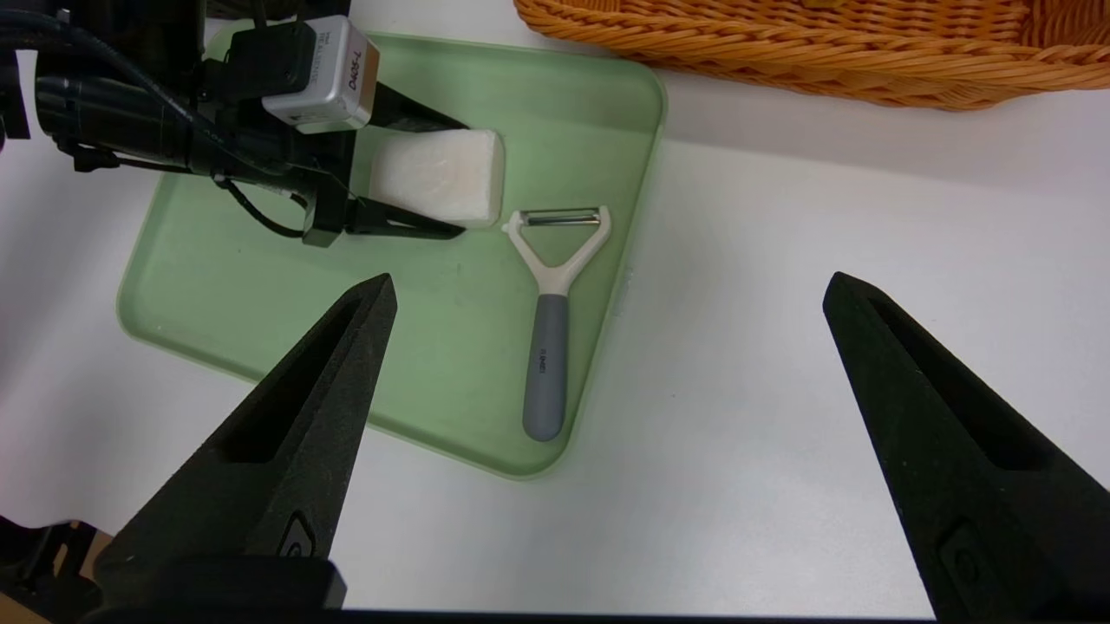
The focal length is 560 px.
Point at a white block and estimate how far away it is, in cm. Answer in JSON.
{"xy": [437, 174], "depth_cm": 35.6}
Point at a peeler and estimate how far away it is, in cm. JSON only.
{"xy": [545, 386], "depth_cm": 32.3}
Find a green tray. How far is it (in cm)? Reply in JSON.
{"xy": [229, 289], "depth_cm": 41.9}
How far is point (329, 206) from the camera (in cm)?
30.3
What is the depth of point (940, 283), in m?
0.297
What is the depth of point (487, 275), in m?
0.364
